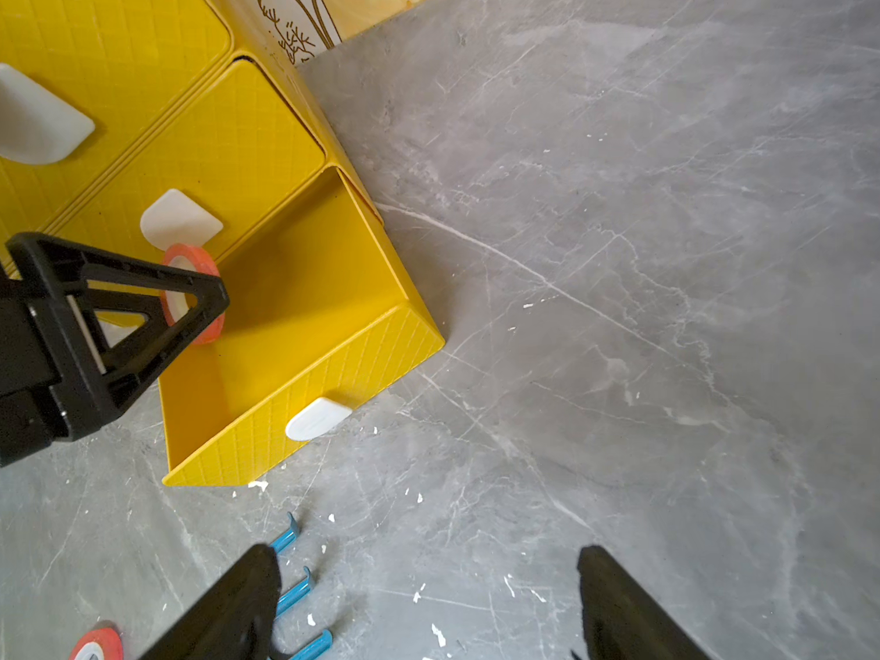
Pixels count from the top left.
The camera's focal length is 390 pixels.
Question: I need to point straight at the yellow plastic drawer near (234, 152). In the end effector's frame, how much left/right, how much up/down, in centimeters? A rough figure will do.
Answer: The sideways and vertical offset from the gripper's axis to the yellow plastic drawer near (234, 152) is 11 centimeters left and 8 centimeters up.

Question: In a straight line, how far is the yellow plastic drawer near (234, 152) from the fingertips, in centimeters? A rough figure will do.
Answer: Around 23 centimeters to the yellow plastic drawer near (234, 152).

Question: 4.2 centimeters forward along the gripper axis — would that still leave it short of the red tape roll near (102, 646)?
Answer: Yes

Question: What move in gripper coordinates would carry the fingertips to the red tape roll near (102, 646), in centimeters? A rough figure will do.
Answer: Using the gripper's own axes, the move from the fingertips to the red tape roll near (102, 646) is 24 centimeters left, 23 centimeters down and 10 centimeters forward.

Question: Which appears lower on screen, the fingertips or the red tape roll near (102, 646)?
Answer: The red tape roll near (102, 646) is lower in the photo.

